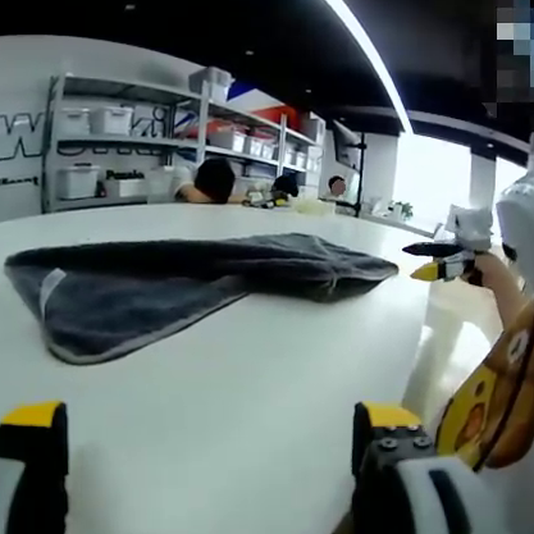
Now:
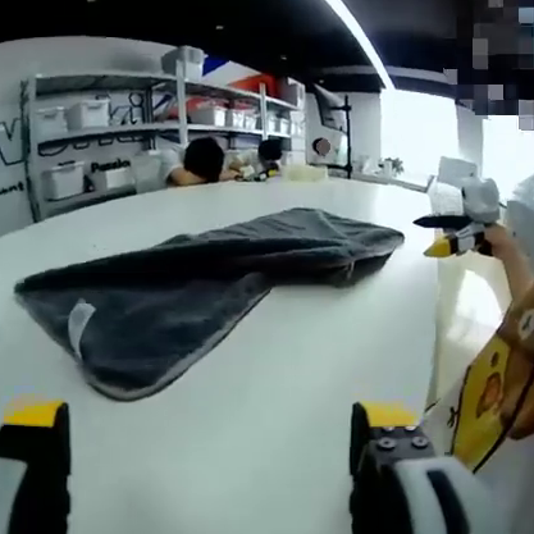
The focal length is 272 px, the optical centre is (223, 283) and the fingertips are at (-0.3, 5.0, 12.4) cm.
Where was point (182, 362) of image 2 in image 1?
[139, 339]
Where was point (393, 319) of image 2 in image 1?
[370, 338]
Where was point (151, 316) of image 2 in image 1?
[123, 298]
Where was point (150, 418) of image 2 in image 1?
[100, 383]
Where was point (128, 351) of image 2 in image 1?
[91, 323]
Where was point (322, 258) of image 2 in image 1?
[302, 269]
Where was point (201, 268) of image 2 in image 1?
[182, 266]
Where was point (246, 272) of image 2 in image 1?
[224, 274]
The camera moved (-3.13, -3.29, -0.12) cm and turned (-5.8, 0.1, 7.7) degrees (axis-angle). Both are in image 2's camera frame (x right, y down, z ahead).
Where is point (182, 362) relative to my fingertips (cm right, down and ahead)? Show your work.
In image 1: (139, 339)
Lens distortion: small
With the camera's turn undone = (139, 339) rotated by (5.8, -0.1, -7.7) degrees = (146, 321)
Disparity in y = 321 - 362 = -41 px
Pixels from centre = 321 - 283 = 38 px
Depth = (focal length * move down - pixels from centre * move ahead) / disparity = (272 * (-3.29) - 38 * (-0.12)) / (-41) = (-894.88 - (-4.56)) / (-41) = -890.32 / (-41) = 21.7 cm
Right of the camera ~ -3.5 cm
Down from the camera ~ 6.6 cm
From the fingertips = (right, down, depth) - fingertips = (-3.5, 6.6, 21.7) - (-0.3, 5.0, 12.4) = (-3.2, 1.6, 9.3) cm
Between the fingers? no
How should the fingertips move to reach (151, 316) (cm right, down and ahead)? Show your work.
In image 1: (123, 298)
Lens distortion: small
With the camera's turn undone = (123, 298) rotated by (5.8, -0.1, -7.7) degrees = (124, 284)
Disparity in y = 284 - 316 = -32 px
Pixels from centre = 284 - 283 = 1 px
Depth = (focal length * move down - pixels from centre * move ahead) / disparity = (272 * (-3.29) - 1 * (-0.12)) / (-32) = (-894.88 - (-0.12)) / (-32) = -894.76 / (-32) = 28.0 cm
Right of the camera ~ -7.7 cm
Down from the camera ~ 3.6 cm
From the fingertips = (right, down, depth) - fingertips = (-7.7, 3.6, 28.0) - (-0.3, 5.0, 12.4) = (-7.4, -1.4, 15.6) cm
Between the fingers? no
